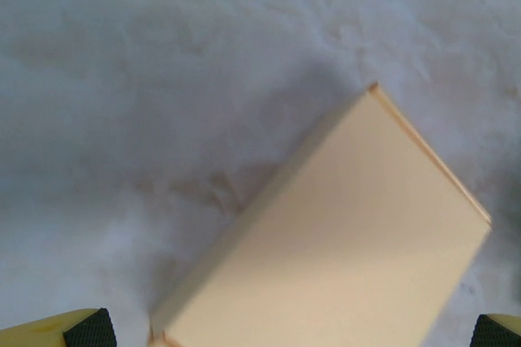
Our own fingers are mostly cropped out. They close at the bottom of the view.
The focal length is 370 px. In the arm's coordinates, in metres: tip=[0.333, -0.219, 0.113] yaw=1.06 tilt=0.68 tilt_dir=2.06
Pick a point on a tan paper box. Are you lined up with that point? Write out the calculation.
Tan paper box: at (324, 269)
Where the gripper would land if it went straight down: (234, 296)
Gap right in the picture ≈ 0.040 m
Gap up in the picture ≈ 0.009 m
Picture right, in the arm's axes = (cos(yaw), sin(yaw)) = (cos(1.06), sin(1.06)) = (0.489, 0.872)
Picture up, in the arm's axes = (-sin(yaw), cos(yaw)) = (-0.872, 0.489)
Move = gap right * picture right + gap up * picture up = 0.040 * (0.489, 0.872) + 0.009 * (-0.872, 0.489) = (0.012, 0.039) m
Goal = tip + move = (0.333, -0.219) + (0.012, 0.039) = (0.345, -0.180) m
Distance to move = sqrt(0.012^2 + 0.039^2) = 0.041 m
Lined up (within 0.02 m)? 0.041 >= 0.02, so no
